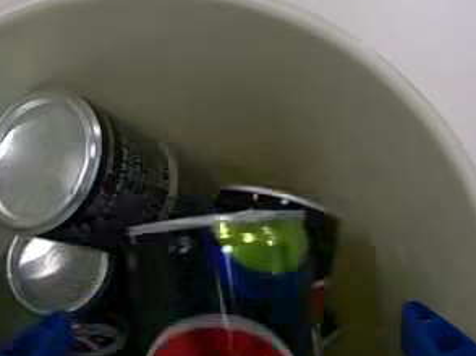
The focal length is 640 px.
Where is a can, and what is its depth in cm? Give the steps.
Position in the image: (52, 165)
Endpoints: (58, 240), (124, 124)
Size in pixels = √((124 − 58)² + (240 − 124)²) = 133 px
True size ≈ 4.8 cm
Depth = focal length × true size ÷ size in pixels = 640 × 4.8 ÷ 133 = 23.1 cm
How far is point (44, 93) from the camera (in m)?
0.226
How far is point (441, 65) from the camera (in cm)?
46.4
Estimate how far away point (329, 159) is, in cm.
24.6
